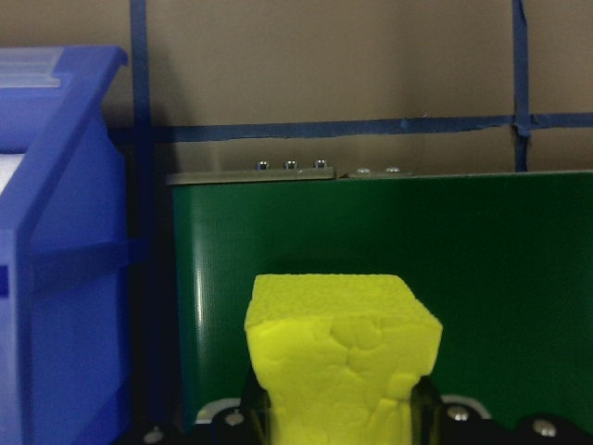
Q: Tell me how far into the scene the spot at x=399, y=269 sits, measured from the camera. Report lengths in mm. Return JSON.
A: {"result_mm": 230}
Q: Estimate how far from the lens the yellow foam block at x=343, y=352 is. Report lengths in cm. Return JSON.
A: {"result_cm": 14.0}
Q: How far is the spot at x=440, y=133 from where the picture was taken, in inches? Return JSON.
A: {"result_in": 11.9}
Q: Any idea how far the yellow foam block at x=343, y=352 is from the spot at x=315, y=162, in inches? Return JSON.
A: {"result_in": 7.1}
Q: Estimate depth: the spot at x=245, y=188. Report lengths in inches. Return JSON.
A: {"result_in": 8.9}
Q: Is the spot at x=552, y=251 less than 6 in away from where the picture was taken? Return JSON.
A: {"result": false}
